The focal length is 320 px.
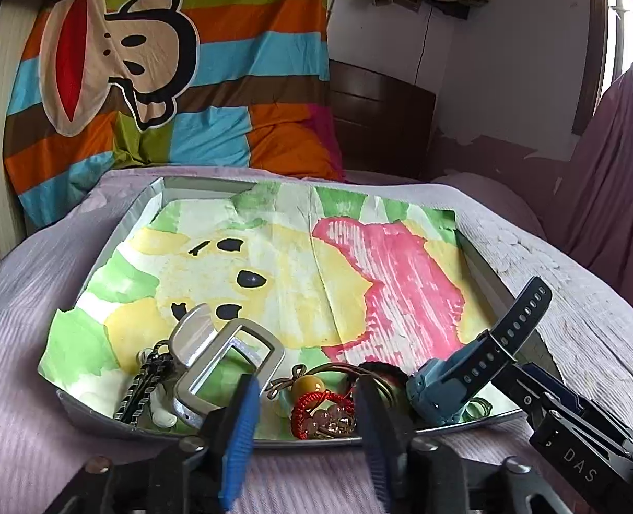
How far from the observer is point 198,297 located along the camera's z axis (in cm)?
21.1

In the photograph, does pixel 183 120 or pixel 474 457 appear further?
pixel 183 120

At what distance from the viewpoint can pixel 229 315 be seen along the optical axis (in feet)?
0.68

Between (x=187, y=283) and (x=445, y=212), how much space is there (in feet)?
0.99

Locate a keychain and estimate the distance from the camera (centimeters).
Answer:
(146, 388), 13.8 centimeters

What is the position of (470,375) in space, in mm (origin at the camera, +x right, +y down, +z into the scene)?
(82, 60, 147)

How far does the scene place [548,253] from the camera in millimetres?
407

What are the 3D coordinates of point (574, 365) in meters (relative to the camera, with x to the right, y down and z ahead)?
(0.256, 0.094, 0.227)

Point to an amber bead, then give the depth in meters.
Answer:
[312,385], 0.150 meters

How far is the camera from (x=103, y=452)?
0.10 meters

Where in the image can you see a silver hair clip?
(229,362)

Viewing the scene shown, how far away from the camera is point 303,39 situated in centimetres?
114.7

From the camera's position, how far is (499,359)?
141 mm

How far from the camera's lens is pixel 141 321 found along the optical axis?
0.577 feet

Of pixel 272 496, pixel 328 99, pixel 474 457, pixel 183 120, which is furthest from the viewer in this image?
pixel 328 99

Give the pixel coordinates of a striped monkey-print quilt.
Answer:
[156, 70]

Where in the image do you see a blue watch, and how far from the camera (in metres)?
(465, 378), 0.148 metres

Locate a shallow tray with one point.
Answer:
[113,411]

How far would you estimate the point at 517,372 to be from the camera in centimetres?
14.8

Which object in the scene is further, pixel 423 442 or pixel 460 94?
pixel 460 94

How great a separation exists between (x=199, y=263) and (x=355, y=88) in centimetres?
145.4

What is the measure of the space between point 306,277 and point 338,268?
3.6cm

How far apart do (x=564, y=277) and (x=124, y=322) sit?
19.64 inches
